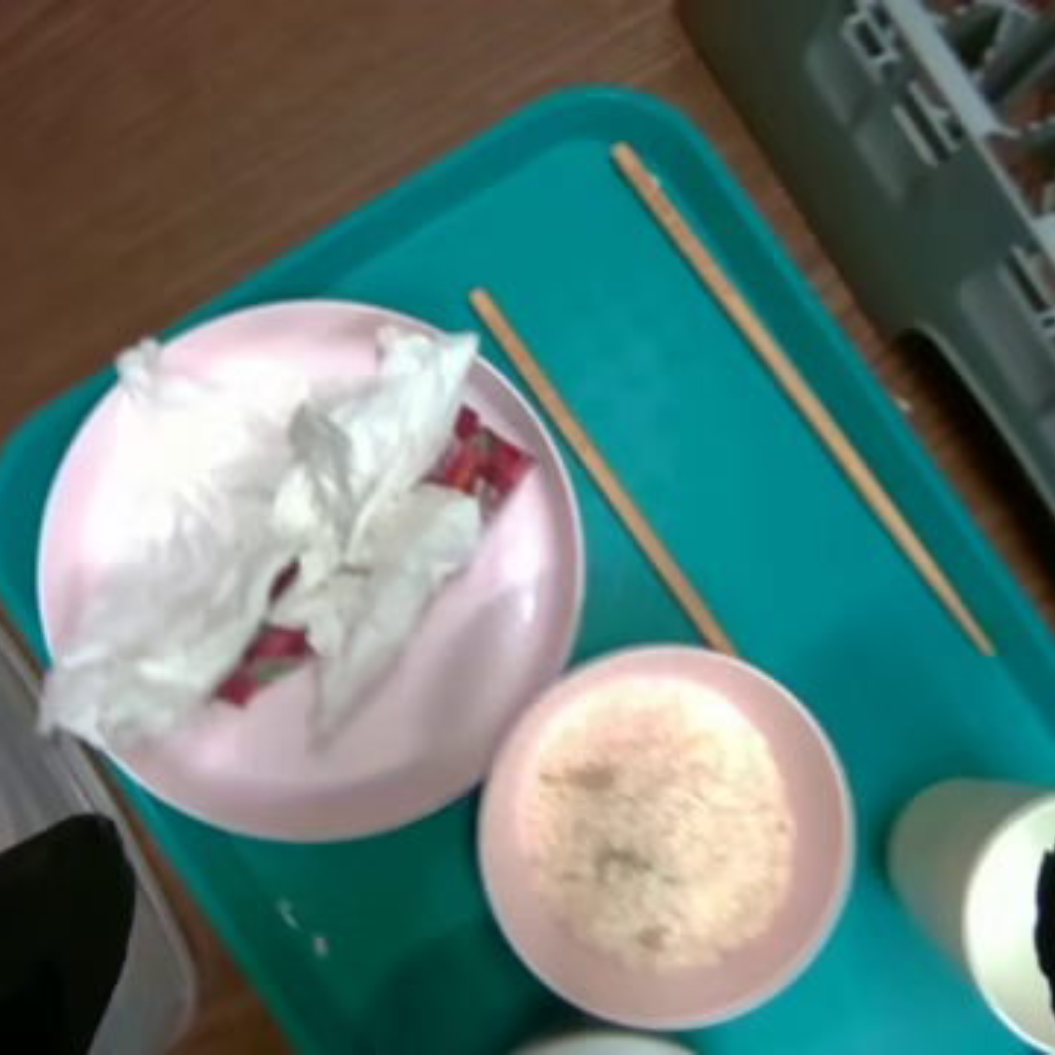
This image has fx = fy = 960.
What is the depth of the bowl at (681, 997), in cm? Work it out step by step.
Real size ≈ 12.1 cm
Opposite edges: (479, 839), (851, 839)
Size in pixels = 851 - 479 = 372 px
Depth = focal length * real size / size in pixels = 960 * 12.1 / 372 = 31.2 cm
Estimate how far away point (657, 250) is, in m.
0.369
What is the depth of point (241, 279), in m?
0.361
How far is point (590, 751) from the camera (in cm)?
34.3
